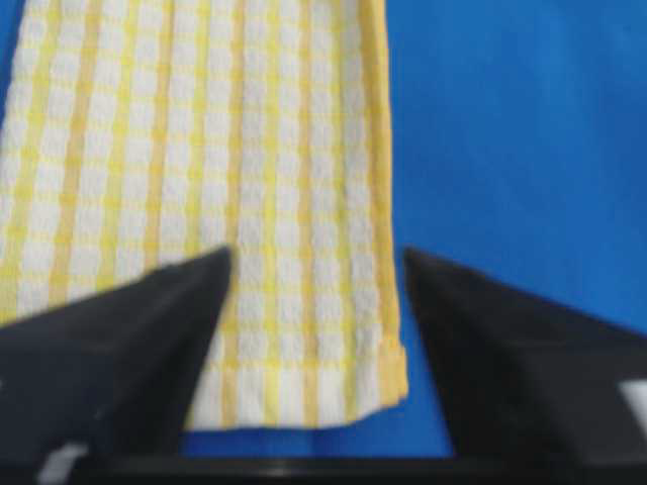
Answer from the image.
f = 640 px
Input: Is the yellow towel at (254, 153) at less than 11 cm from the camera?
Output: No
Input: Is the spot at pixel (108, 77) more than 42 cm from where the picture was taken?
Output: No
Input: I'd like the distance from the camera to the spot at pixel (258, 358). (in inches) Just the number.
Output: 8.2
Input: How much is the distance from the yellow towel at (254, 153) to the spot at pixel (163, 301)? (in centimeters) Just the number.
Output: 12.5
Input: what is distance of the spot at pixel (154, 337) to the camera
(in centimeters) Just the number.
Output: 11.0
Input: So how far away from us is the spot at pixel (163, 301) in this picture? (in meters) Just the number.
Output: 0.116
